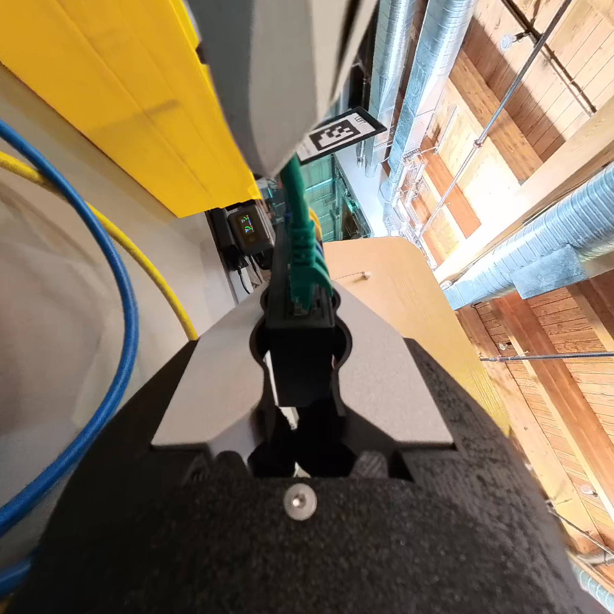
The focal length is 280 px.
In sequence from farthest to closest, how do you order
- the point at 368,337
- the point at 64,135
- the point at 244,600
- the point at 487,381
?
the point at 487,381 > the point at 64,135 > the point at 368,337 > the point at 244,600

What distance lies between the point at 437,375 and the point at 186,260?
0.971 feet

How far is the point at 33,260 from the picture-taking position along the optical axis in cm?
12.8

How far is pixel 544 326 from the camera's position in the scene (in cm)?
366.1

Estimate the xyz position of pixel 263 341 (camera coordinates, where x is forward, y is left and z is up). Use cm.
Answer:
(10.4, 1.6, -1.4)

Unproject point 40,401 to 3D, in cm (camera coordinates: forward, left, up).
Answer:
(10.6, 10.4, -3.7)

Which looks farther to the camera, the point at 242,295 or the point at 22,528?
the point at 242,295

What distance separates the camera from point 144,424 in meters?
0.07

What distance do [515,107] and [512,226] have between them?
1.23 meters

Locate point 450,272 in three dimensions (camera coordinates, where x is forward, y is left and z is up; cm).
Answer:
(423.3, -217.9, 50.0)

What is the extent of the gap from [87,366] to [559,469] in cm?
641.7

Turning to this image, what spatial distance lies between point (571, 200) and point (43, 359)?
2.66 meters

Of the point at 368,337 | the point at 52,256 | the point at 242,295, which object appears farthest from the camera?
the point at 242,295

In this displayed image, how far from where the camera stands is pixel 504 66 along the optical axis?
285.5 centimetres

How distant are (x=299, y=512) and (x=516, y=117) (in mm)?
4138

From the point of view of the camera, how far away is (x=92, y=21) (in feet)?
0.49

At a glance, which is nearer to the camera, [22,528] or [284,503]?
[284,503]

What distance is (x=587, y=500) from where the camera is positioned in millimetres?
4065

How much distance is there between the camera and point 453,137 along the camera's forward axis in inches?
153.93

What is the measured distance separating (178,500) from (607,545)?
22.424ft

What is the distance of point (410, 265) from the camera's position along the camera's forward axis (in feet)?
1.48

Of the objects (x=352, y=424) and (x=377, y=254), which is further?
(x=377, y=254)

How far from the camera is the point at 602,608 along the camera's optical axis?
11.276 ft
